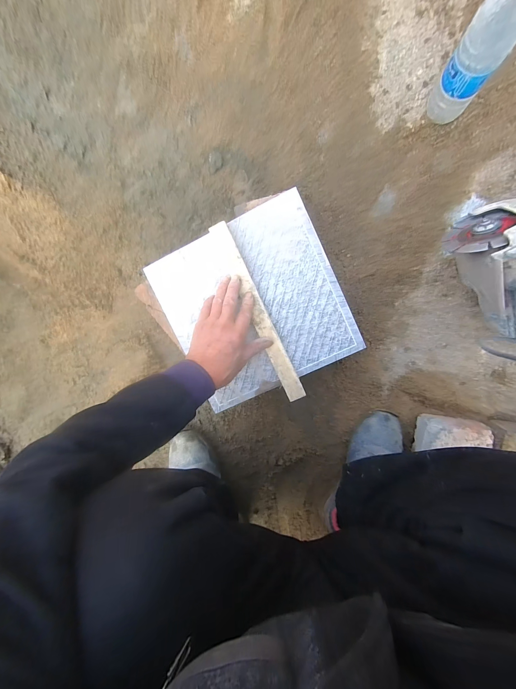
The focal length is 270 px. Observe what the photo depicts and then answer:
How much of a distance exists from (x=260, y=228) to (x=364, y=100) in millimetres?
303

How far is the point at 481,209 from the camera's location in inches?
16.32

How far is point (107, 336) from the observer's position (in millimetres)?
572

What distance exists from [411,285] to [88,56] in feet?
2.418

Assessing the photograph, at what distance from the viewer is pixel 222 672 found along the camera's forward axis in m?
0.158

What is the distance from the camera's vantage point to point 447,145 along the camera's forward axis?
48.4 centimetres

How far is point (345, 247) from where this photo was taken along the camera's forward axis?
52.4 centimetres

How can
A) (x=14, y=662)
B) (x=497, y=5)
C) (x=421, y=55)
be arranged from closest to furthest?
(x=14, y=662), (x=497, y=5), (x=421, y=55)

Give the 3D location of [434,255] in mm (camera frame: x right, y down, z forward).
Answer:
(330, -167, 506)

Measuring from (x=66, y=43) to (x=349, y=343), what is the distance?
750 mm

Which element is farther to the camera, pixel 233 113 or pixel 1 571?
pixel 233 113

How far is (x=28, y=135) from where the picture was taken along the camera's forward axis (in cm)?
52.7

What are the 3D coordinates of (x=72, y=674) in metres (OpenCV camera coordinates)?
(-0.105, 0.186, 0.153)

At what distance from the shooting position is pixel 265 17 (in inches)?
18.39

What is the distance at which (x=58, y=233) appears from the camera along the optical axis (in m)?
0.550

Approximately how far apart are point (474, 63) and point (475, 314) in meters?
0.374

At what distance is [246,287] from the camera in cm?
45.5

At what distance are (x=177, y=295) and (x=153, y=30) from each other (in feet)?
1.566

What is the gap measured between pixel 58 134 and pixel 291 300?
55.7cm

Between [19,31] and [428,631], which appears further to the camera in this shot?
[19,31]

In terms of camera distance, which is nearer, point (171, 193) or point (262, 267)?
point (262, 267)

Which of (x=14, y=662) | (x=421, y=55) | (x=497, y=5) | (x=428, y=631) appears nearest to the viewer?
(x=14, y=662)

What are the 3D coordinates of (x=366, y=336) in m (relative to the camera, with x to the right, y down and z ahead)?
(0.219, -0.016, 0.548)
